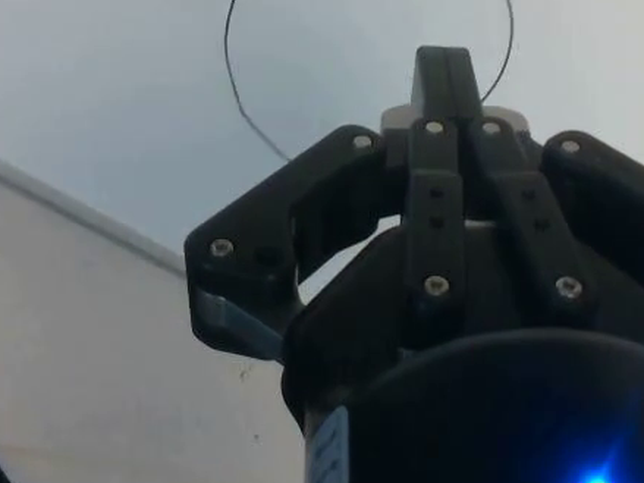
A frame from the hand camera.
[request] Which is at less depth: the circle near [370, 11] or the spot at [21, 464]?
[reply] The circle near [370, 11]
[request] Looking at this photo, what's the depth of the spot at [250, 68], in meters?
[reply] 0.455 m
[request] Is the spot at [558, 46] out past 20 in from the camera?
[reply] No
